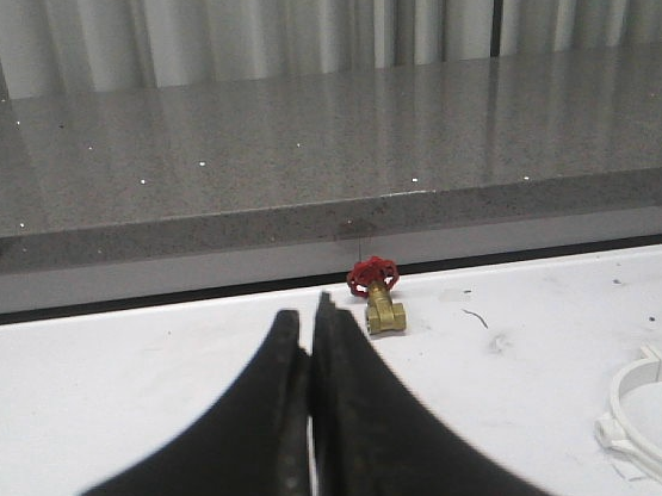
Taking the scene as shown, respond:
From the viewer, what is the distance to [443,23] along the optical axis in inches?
47.06

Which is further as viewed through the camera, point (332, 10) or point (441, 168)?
point (332, 10)

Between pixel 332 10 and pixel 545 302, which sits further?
pixel 332 10

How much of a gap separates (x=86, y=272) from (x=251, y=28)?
69.6 centimetres

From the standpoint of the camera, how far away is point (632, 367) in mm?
453

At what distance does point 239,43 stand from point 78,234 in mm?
707

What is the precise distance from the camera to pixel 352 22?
3.833ft

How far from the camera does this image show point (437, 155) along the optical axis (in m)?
0.680

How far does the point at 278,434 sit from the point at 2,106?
1.151m

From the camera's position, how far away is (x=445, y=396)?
464mm

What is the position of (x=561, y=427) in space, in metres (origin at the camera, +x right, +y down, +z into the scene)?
(0.164, 0.127, 0.431)

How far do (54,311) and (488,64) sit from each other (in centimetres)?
89.8

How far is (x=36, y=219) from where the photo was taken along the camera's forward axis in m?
0.574

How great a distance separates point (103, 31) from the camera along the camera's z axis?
41.42 inches

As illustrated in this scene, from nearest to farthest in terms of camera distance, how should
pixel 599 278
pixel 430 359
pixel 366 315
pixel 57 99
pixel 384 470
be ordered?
pixel 384 470 → pixel 430 359 → pixel 366 315 → pixel 599 278 → pixel 57 99

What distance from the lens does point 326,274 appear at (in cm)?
62.3

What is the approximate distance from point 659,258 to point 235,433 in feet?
2.166

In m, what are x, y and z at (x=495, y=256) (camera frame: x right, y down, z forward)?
(0.178, 0.009, 0.642)

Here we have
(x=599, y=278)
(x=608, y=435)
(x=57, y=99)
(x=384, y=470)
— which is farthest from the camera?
(x=57, y=99)

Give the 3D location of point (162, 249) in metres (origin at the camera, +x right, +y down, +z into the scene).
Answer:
(-0.166, 0.002, 0.576)

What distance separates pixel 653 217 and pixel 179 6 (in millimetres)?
857

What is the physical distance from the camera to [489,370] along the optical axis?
0.488m

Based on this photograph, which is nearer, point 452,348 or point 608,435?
point 608,435
